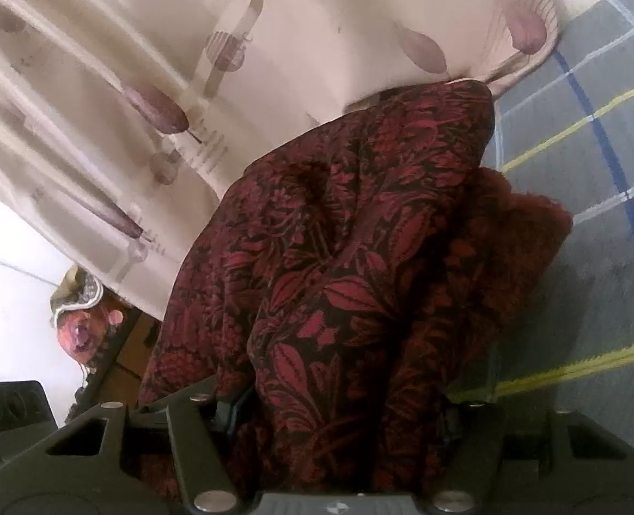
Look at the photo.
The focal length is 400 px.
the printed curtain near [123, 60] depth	576mm
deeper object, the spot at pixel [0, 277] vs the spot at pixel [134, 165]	The spot at pixel [0, 277]
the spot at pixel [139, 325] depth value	1168mm
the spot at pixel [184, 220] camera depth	802mm
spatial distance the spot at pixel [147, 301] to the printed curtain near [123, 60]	746mm
